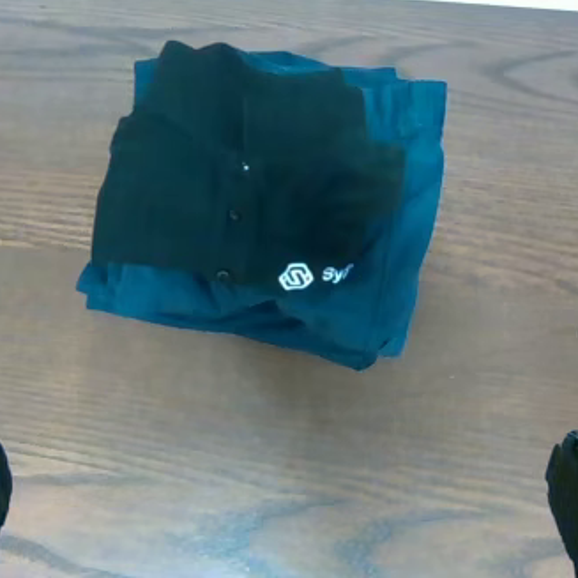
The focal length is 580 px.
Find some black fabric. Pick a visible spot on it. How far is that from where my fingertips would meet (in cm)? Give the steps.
Where the fingertips would meet: at (275, 463), depth ≈ 9.5 cm
Black fabric: at (251, 179), depth ≈ 41.5 cm
Forward = object depth - fingertip depth = 41.5 - 9.5 = 32.0 cm
Right of the fingertips ≈ -2.1 cm
Down from the fingertips ≈ -9.2 cm
Straight-line distance = √(forward² + right² + down²) = √(32.0² + (-2.1)² + (-9.2)²) = 33.4 cm
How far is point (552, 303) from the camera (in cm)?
48.8
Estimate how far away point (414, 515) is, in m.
0.42
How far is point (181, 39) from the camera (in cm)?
62.4
